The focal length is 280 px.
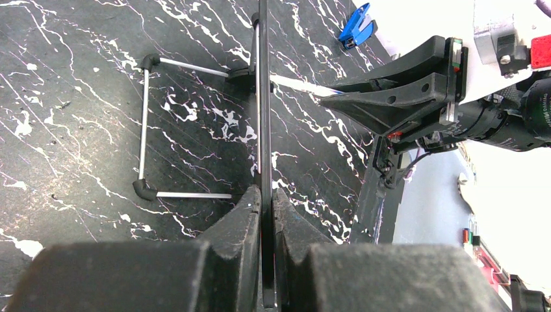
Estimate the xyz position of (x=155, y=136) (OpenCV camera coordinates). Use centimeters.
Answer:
(-12.0, -2.4, 29.4)

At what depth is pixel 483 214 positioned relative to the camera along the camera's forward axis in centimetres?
89.9

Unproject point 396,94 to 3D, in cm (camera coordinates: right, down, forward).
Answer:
(11.4, -5.8, 25.3)

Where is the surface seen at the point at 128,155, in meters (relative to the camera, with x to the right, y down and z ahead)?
(-0.138, -0.004, 0.273)

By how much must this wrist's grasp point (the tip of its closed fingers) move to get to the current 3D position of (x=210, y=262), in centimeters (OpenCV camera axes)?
(-0.6, -0.4, -11.2)

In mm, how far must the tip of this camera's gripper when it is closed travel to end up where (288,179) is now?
255

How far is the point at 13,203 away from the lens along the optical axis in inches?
8.40

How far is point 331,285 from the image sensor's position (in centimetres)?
3.0

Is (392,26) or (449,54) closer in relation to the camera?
(449,54)

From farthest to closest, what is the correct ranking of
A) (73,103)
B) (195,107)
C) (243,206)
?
(195,107) > (73,103) > (243,206)

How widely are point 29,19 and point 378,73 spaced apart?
323 mm

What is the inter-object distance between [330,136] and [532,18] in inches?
12.83

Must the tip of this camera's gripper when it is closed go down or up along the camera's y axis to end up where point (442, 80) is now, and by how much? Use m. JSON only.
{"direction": "up", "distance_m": 0.080}

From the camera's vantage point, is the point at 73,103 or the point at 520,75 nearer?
the point at 520,75

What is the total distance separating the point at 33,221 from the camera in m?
0.218

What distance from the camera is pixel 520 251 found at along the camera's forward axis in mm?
837

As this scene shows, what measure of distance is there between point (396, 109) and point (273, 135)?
0.580 ft

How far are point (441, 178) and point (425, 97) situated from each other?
0.654 m

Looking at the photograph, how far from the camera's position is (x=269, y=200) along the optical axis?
0.127 m

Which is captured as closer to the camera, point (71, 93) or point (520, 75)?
point (520, 75)

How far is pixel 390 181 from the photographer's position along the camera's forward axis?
572 mm

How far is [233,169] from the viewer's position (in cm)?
34.8

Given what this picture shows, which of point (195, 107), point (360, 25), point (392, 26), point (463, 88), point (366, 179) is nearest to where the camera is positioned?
point (463, 88)

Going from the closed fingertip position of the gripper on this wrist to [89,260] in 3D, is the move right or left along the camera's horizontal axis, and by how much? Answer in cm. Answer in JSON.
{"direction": "left", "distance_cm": 1.8}

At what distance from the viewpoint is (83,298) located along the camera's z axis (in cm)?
2.9

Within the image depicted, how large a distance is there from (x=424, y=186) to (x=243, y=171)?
0.533 meters

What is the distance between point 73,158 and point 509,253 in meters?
1.138
